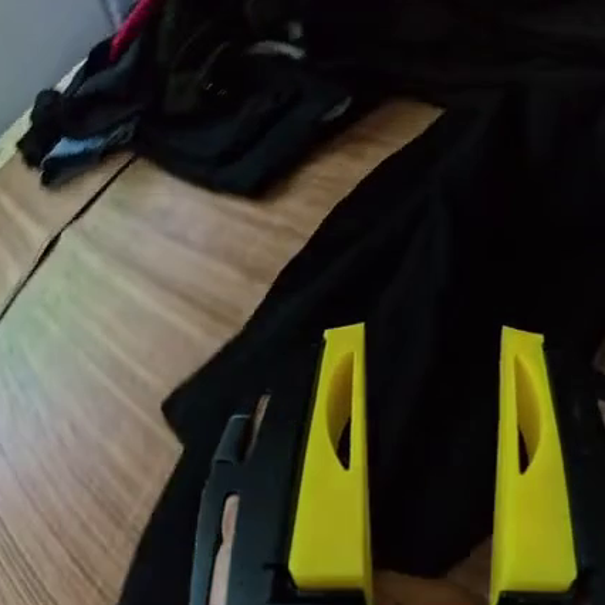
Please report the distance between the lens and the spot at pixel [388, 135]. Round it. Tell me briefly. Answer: That's 28 cm.
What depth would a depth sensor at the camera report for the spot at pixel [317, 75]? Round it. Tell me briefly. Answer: Somewhere near 35 cm.
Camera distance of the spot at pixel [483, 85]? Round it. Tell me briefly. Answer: Its depth is about 28 cm.
